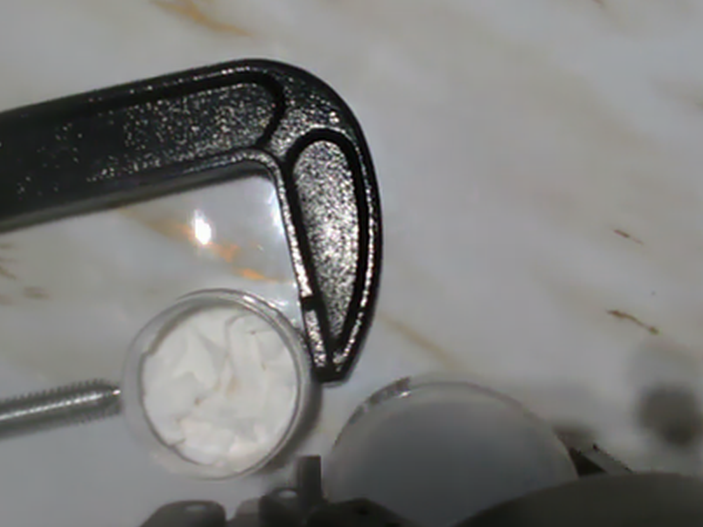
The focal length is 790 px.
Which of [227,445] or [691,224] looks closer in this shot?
[227,445]

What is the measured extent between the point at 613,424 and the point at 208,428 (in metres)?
0.172

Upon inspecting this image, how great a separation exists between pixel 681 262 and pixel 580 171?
0.188 ft

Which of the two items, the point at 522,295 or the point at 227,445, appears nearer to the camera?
the point at 227,445

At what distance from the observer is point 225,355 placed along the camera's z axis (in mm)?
281

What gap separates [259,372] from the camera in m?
0.280

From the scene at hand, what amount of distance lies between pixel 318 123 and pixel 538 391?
146mm

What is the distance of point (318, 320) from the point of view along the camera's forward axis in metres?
0.319

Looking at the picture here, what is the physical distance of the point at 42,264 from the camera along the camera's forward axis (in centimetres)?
33.5

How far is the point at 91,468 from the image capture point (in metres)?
0.330

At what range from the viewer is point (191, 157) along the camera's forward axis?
32.7cm

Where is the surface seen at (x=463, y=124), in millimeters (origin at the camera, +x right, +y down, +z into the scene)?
(48, -60, 344)

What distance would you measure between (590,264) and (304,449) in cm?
14.5

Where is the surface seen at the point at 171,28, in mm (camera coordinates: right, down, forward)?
(-78, -102, 344)

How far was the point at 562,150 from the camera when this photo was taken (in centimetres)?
34.5

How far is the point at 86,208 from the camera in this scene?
1.104 ft

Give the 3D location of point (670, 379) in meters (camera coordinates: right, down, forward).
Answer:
(0.134, 0.049, 0.341)

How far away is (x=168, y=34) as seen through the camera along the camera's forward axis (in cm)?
34.3

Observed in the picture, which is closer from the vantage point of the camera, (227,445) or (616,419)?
(227,445)

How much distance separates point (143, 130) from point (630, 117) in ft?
0.677

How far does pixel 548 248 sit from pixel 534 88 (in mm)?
69
